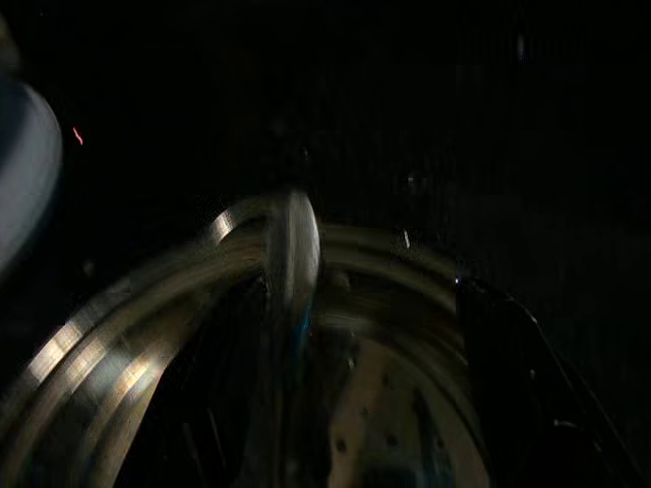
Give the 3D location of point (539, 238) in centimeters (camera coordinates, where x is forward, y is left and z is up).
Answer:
(20.1, -10.3, -0.1)

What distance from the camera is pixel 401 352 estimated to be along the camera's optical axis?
0.162 meters

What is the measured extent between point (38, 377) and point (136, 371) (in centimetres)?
3.2

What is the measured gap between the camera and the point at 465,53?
11.04 inches

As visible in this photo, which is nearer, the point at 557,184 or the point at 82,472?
the point at 82,472

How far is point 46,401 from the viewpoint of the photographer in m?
0.148

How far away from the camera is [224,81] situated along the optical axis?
301mm

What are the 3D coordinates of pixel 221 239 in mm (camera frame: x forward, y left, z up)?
(158, 40, -1)

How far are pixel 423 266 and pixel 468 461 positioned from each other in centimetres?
6.8

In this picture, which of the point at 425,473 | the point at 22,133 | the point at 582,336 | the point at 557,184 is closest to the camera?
the point at 425,473

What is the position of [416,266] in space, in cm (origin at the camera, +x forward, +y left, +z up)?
(15.3, -3.3, -1.1)

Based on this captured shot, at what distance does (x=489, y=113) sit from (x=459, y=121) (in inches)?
0.74

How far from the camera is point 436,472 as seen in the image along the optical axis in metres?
0.140

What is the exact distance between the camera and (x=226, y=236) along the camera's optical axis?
15.8cm

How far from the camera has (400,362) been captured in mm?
161

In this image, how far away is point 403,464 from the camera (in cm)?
14.2

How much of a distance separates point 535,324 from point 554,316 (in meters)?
0.115

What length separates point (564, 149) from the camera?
227mm

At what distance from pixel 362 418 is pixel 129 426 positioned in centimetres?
8.7

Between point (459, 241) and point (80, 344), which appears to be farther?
point (459, 241)

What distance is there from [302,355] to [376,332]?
36 mm

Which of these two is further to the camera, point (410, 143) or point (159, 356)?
point (410, 143)

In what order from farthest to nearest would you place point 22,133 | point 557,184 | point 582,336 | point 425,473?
point 22,133
point 557,184
point 582,336
point 425,473
